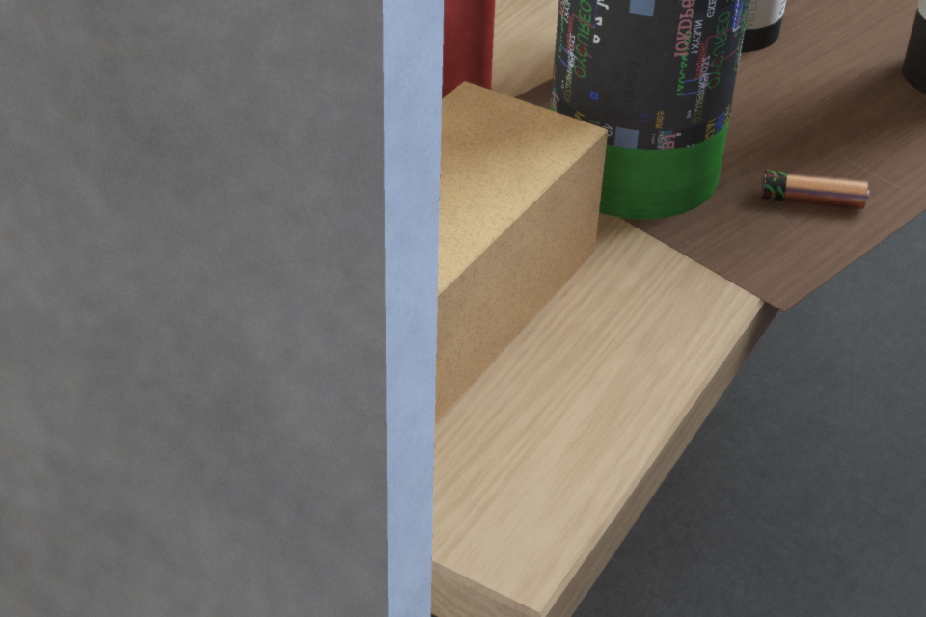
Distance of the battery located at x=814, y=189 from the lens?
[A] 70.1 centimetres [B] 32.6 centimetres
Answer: [A] 70.1 centimetres
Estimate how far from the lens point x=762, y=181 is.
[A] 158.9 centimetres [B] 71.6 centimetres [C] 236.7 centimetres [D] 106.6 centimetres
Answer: [B] 71.6 centimetres
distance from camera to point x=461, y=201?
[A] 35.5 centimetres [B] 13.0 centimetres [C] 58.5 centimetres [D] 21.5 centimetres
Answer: [C] 58.5 centimetres
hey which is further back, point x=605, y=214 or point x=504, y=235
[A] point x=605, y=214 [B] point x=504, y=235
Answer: [A] point x=605, y=214
